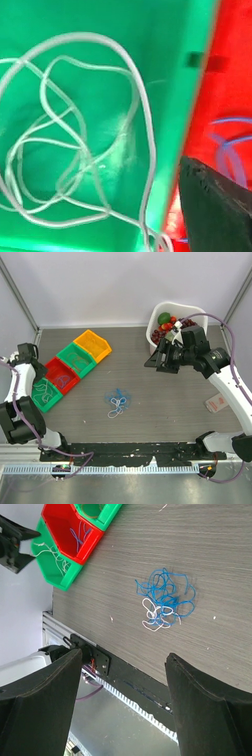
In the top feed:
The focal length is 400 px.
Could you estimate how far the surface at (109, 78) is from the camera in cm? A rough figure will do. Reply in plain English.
The camera depth at the surface at (109, 78) is 24 cm.

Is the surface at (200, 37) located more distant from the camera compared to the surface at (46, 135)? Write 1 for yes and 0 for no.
0

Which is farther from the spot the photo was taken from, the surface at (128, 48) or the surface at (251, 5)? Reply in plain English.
Of the surface at (128, 48) and the surface at (251, 5), the more distant from the viewpoint is the surface at (128, 48).

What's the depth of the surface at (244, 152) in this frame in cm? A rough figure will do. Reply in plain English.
Measured from the camera, the surface at (244, 152) is 26 cm away.

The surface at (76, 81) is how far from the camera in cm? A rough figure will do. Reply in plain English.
The photo places the surface at (76, 81) at a depth of 24 cm.

